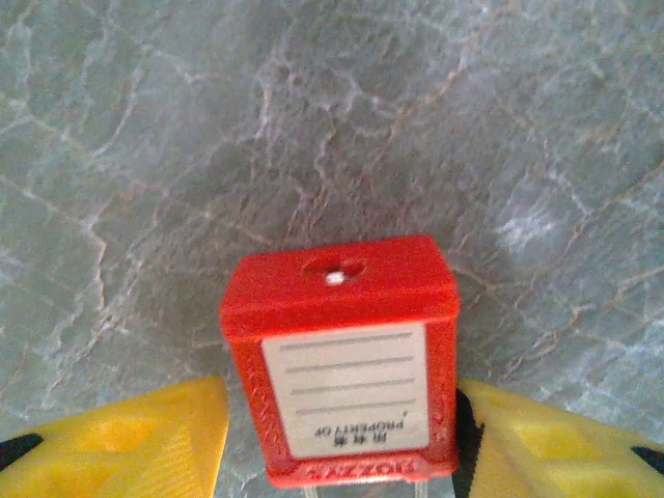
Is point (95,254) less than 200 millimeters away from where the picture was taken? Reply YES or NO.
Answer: YES.
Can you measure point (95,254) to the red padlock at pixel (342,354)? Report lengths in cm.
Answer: 5.5 centimeters.
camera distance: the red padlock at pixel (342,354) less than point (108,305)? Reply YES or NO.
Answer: YES.
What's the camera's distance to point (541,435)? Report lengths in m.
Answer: 0.071 meters.
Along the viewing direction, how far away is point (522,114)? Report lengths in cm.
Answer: 7.0 centimeters.
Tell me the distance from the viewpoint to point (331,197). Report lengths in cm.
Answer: 7.7 centimeters.
